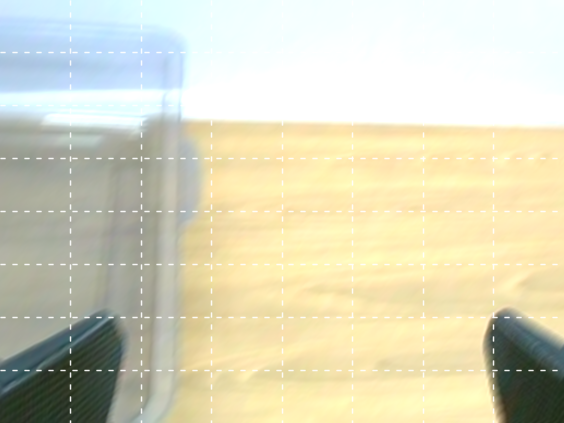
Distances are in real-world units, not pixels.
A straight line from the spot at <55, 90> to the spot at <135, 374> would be 333 mm long.
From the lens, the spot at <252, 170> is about 632 mm away.
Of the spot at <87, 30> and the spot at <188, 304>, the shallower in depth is the spot at <188, 304>.
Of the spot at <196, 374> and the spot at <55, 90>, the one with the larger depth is the spot at <55, 90>.
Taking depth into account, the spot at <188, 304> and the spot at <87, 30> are 302 mm apart.
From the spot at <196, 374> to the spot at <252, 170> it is 230 mm.
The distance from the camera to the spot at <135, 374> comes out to 463 mm.
